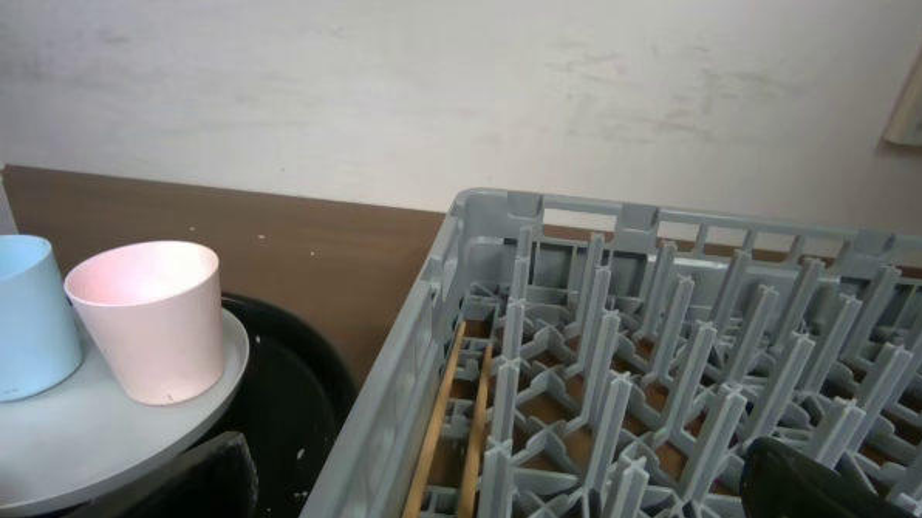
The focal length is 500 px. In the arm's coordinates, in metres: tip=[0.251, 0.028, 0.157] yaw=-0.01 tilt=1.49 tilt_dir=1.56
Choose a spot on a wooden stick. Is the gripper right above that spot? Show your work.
Wooden stick: pixel (413, 500)
Where the gripper would land: below the image
Gap right in the image ≈ -0.030 m
Gap up in the image ≈ 0.100 m
Image right, in the arm's axes = (cos(yaw), sin(yaw)) = (cos(-0.01), sin(-0.01)) = (1.000, -0.010)
Image up, in the arm's axes = (-sin(yaw), cos(yaw)) = (0.010, 1.000)
Move = gap right × image right + gap up × image up = -0.030 × (1.000, -0.010) + 0.100 × (0.010, 1.000) = (-0.029, 0.100) m
Target = tip + move = (0.251, 0.028) + (-0.029, 0.100) = (0.222, 0.128) m
Distance to move = √((-0.029)² + 0.100²) = 0.104 m
Lined up (within 0.02 m)? 0.104 ≥ 0.02, so no
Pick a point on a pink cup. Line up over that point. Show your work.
Pink cup: pixel (143, 288)
Where the gripper would land: below the image
Gap right in the image ≈ -0.219 m
Gap up in the image ≈ 0.208 m
Image right, in the arm's axes = (cos(yaw), sin(yaw)) = (cos(-0.01), sin(-0.01)) = (1.000, -0.010)
Image up, in the arm's axes = (-sin(yaw), cos(yaw)) = (0.010, 1.000)
Move = gap right × image right + gap up × image up = -0.219 × (1.000, -0.010) + 0.208 × (0.010, 1.000) = (-0.217, 0.210) m
Target = tip + move = (0.251, 0.028) + (-0.217, 0.210) = (0.034, 0.238) m
Distance to move = √((-0.217)² + 0.210²) = 0.302 m
Already lined up (within 0.02 m)? 0.302 ≥ 0.02, so no
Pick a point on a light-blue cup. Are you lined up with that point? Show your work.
Light-blue cup: pixel (39, 337)
Where the gripper would land: below the image
Gap right in the image ≈ -0.271 m
Gap up in the image ≈ 0.179 m
Image right, in the arm's axes = (cos(yaw), sin(yaw)) = (cos(-0.01), sin(-0.01)) = (1.000, -0.010)
Image up, in the arm's axes = (-sin(yaw), cos(yaw)) = (0.010, 1.000)
Move = gap right × image right + gap up × image up = -0.271 × (1.000, -0.010) + 0.179 × (0.010, 1.000) = (-0.269, 0.182) m
Target = tip + move = (0.251, 0.028) + (-0.269, 0.182) = (-0.018, 0.210) m
Distance to move = √((-0.269)² + 0.182²) = 0.325 m
Lined up (within 0.02 m)? 0.325 ≥ 0.02, so no
